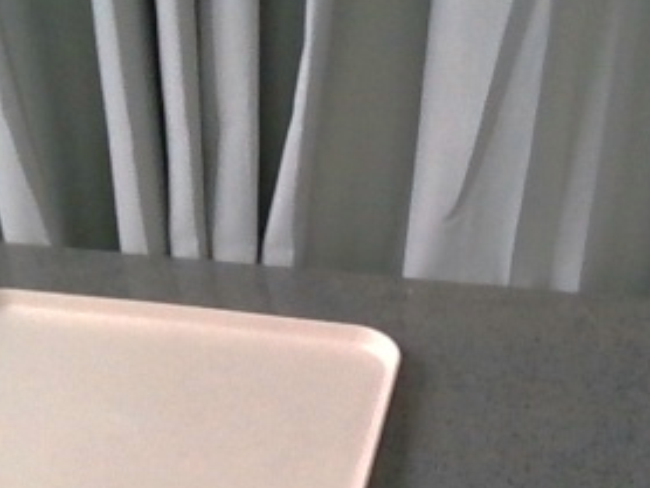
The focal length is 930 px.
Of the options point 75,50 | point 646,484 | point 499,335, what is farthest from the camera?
point 75,50

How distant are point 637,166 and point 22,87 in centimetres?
43.3

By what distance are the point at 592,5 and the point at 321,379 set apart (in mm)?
273

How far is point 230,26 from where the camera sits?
620mm

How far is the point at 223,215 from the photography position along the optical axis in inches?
27.20

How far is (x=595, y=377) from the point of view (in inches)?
22.25

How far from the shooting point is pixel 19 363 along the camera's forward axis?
0.57 m

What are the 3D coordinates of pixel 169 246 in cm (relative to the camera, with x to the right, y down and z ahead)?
(-12.0, 0.3, 72.2)

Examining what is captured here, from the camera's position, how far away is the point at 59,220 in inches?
29.08

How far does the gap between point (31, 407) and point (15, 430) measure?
24 mm

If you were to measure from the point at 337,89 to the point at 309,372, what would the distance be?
0.20 meters

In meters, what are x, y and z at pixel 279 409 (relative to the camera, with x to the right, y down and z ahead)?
(-0.026, 0.096, 0.529)

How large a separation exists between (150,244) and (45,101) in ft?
0.42

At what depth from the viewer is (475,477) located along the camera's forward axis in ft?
1.56

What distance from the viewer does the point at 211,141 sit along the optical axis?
0.67 metres

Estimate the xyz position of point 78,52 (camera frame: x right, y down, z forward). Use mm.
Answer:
(-177, -135, 687)

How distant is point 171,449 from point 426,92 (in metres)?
0.29

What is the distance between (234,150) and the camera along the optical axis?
2.174 feet

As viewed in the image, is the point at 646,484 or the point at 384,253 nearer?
the point at 646,484

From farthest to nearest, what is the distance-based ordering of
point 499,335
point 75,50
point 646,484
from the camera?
point 75,50
point 499,335
point 646,484

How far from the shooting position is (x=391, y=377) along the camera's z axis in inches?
21.46

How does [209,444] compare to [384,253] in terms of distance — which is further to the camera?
[384,253]
